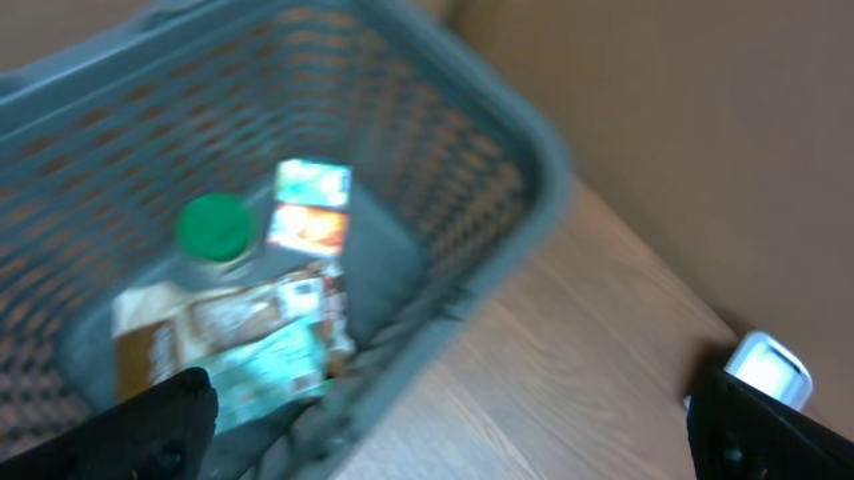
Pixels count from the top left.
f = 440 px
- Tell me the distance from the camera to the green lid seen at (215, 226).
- 414 millimeters
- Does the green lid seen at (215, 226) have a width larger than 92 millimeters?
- no
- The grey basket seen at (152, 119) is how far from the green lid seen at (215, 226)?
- 112 millimeters
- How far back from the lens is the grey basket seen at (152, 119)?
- 340 millimeters
